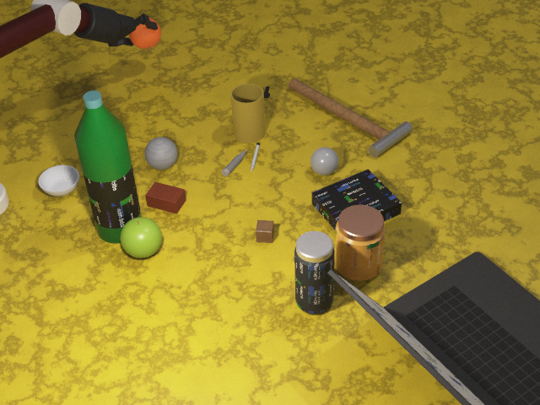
(1) Estimate the distance that separates the bowl at (59, 180) and point (314, 299). (Unit: meters)
Solution: around 0.62m
(2) If I'm looking through this camera, how far away is the bowl at (59, 180)? (Unit: meters)
Solution: around 1.80m
(3) What's the z-distance of the jar at (314, 272) from the camera? (Unit: meters)
Solution: around 1.45m
(4) What's the front-to-back distance from point (400, 311) to point (443, 45), relative to the camera? (Unit: meters)
Solution: around 0.59m
(5) Give me the direct distance from the jar at (314, 272) to point (443, 45). (Unit: meters)
Solution: around 0.88m
(6) From the camera, how far is the ball at (324, 161)? (Unit: meters)
Solution: around 1.75m
(7) How far from the camera would you say point (179, 252) is? (Unit: meters)
Solution: around 1.65m
(8) Point (314, 299) and point (372, 130): which of them is farther from the lens?
Solution: point (372, 130)
